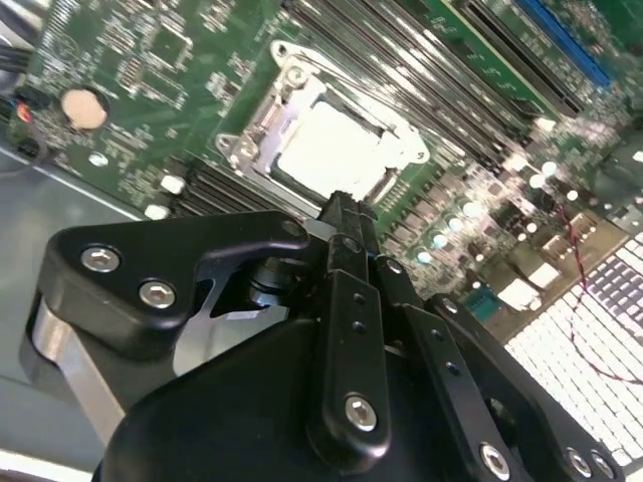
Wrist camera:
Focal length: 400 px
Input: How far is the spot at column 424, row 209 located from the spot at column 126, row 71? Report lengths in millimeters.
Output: 176 millimeters or so.
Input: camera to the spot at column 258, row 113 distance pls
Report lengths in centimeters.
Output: About 20.5 centimeters from the camera.
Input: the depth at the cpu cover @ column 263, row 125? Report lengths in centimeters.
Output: It's 20.7 centimeters away.
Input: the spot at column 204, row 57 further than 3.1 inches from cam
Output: yep
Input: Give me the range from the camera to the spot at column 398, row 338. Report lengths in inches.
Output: I'd estimate 3.8 inches.
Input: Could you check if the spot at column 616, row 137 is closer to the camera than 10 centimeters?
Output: nope
